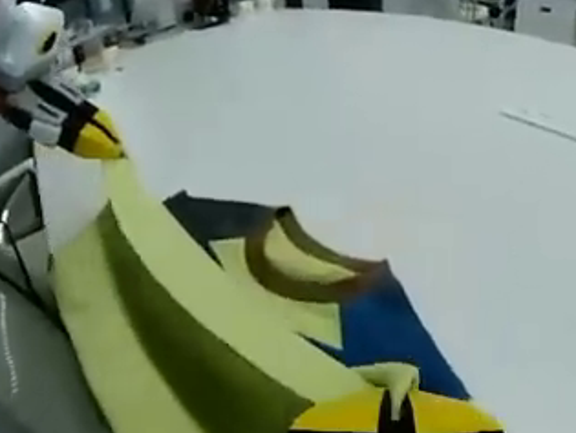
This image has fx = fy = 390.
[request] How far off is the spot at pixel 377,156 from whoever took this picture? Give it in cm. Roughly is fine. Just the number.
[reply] 43
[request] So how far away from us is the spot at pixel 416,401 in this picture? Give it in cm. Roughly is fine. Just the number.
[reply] 9
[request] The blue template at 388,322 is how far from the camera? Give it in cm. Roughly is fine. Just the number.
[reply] 25
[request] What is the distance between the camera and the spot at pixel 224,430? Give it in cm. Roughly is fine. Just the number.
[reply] 20
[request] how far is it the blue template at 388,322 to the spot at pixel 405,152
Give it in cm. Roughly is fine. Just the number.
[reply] 24
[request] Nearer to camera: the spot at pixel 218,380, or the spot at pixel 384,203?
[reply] spot at pixel 218,380
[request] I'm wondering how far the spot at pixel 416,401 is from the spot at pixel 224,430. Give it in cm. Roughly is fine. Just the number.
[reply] 14
